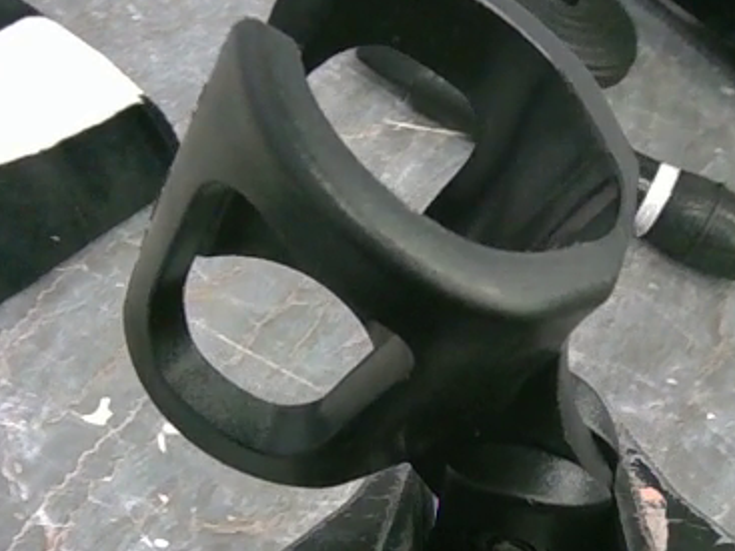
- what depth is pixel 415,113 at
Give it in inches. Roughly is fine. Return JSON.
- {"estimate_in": 18}
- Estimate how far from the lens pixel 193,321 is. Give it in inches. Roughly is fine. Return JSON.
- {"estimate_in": 14}
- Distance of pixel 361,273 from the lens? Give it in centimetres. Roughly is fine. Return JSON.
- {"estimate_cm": 9}
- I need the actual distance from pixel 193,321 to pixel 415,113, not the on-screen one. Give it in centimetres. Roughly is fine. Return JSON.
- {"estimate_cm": 18}
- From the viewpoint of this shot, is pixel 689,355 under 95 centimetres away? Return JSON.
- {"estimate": true}
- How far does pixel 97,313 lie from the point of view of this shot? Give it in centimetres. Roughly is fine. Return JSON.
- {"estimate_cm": 34}
